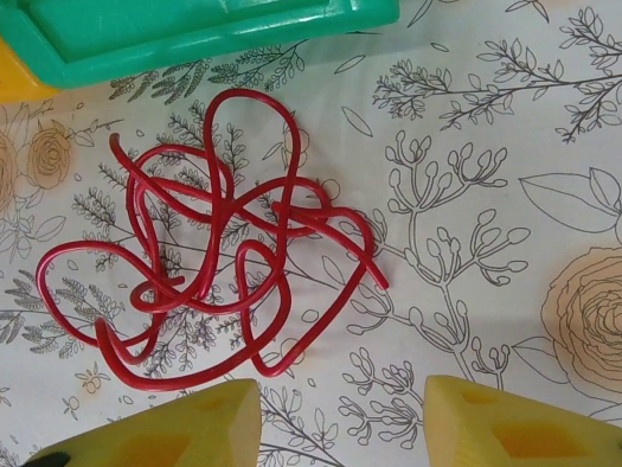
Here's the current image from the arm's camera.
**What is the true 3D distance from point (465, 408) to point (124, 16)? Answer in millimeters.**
128 mm

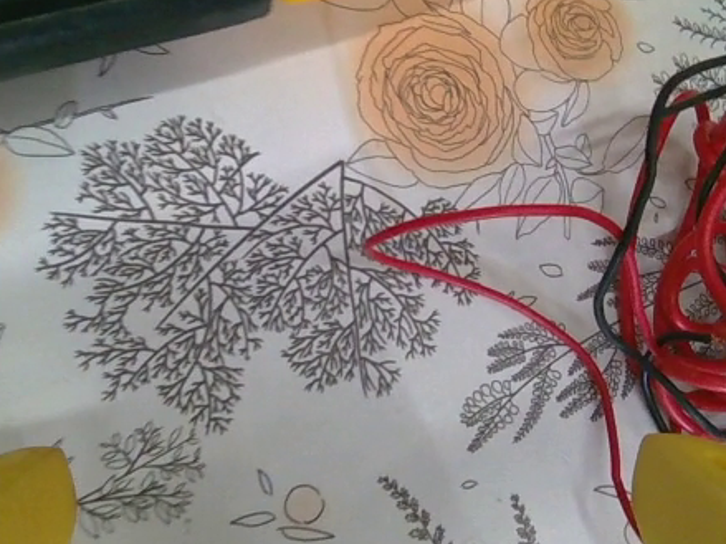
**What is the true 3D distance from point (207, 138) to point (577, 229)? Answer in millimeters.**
84 mm

